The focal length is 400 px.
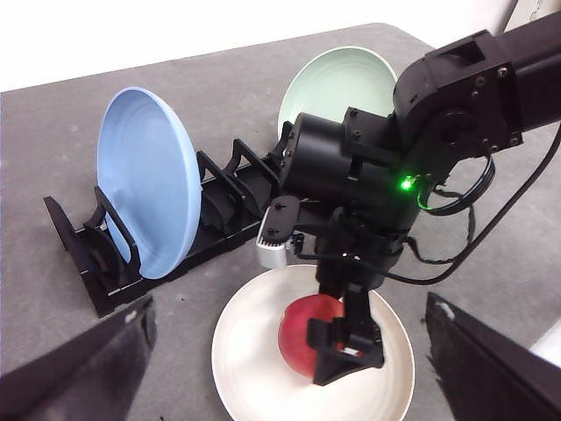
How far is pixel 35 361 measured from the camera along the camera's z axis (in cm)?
8.5

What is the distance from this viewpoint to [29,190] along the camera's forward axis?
0.54 m

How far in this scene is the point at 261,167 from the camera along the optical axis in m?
0.52

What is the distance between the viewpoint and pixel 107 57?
753 millimetres

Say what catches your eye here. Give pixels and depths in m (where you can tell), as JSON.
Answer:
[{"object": "pomegranate", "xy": [302, 337]}, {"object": "blue plate", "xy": [145, 180], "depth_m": 0.465}, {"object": "white plate", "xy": [241, 352], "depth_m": 0.410}]

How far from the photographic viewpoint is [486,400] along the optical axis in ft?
0.30

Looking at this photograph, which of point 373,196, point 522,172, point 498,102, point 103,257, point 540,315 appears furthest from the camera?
point 522,172

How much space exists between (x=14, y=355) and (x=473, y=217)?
23.22 inches

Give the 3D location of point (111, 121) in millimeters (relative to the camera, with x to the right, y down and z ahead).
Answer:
(-205, -101, 456)

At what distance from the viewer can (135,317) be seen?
0.11 m

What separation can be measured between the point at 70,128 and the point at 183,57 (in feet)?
1.01

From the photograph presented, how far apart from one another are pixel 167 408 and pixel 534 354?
36.3 cm

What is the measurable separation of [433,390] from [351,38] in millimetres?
853

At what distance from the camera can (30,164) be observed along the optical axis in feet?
1.88

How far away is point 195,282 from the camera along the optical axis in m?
0.47

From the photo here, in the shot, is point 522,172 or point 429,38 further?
point 429,38

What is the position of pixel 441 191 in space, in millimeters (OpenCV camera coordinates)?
(115, -14, 306)

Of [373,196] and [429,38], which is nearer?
[373,196]
